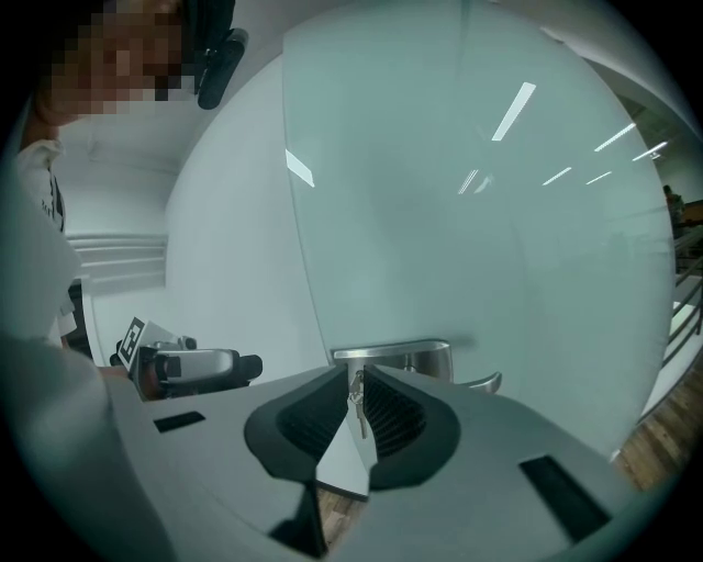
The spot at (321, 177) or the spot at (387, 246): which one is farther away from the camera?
spot at (321, 177)
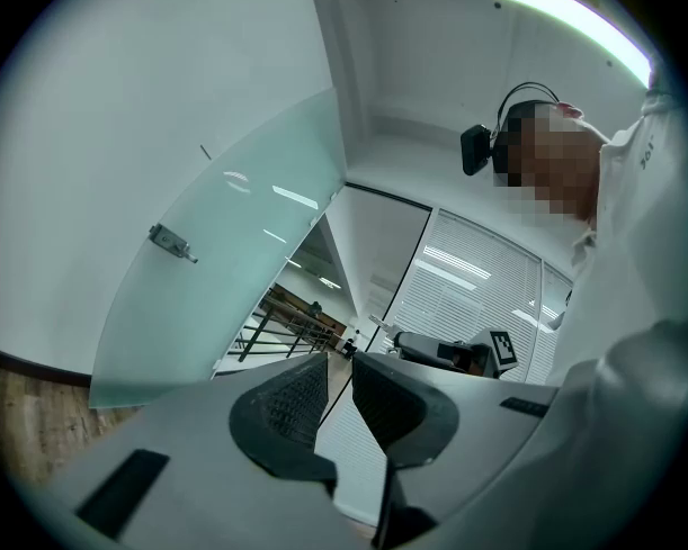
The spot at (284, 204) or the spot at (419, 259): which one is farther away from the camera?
spot at (419, 259)
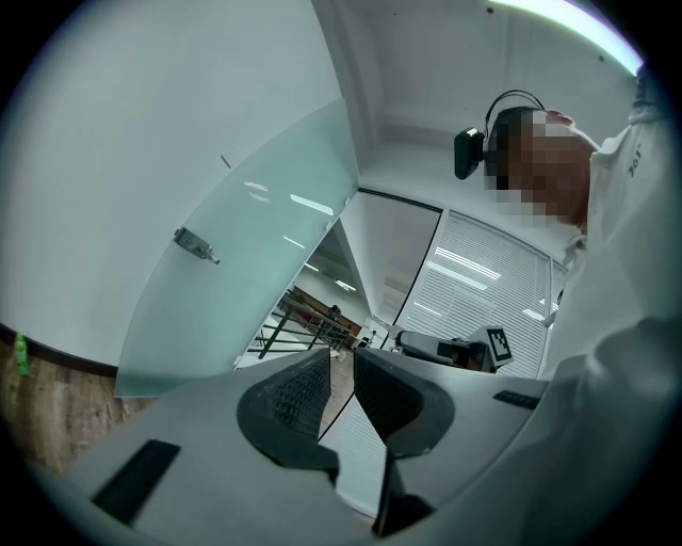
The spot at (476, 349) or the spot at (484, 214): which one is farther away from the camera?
spot at (484, 214)
